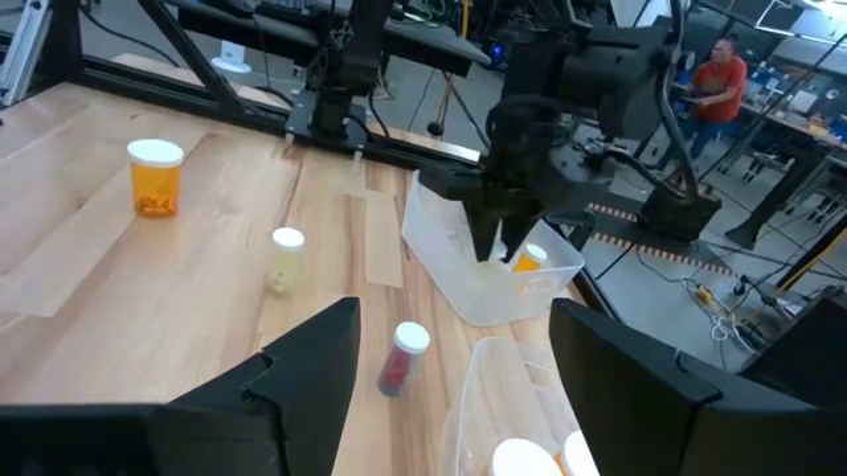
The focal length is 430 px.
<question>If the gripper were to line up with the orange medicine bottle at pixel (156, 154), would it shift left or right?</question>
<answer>For the orange medicine bottle at pixel (156, 154), it's left.</answer>
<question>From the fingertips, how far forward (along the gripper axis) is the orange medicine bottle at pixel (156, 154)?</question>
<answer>Something like 30.0 cm.</answer>
